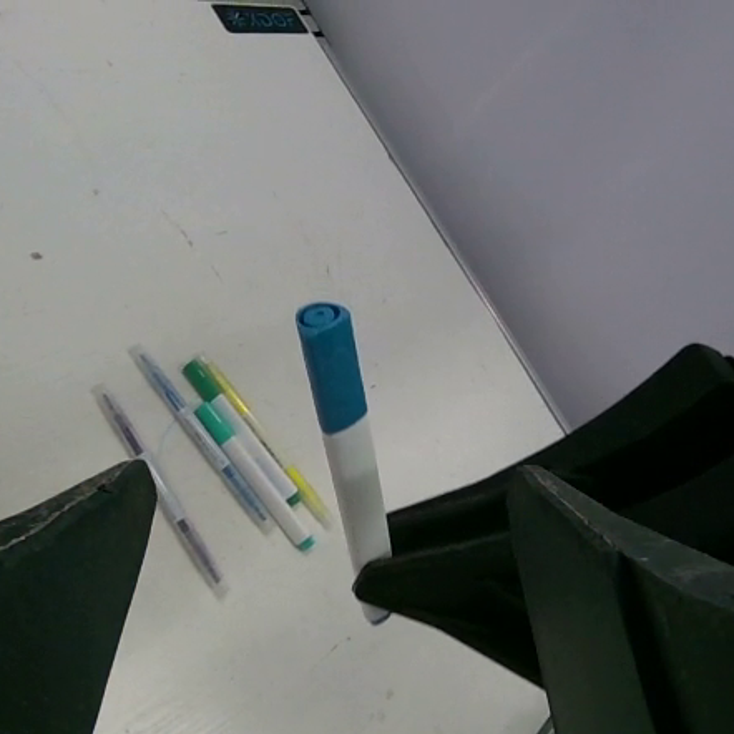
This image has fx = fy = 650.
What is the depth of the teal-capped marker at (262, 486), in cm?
44.7
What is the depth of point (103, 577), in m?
0.122
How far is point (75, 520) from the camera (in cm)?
11.0
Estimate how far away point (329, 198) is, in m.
0.600
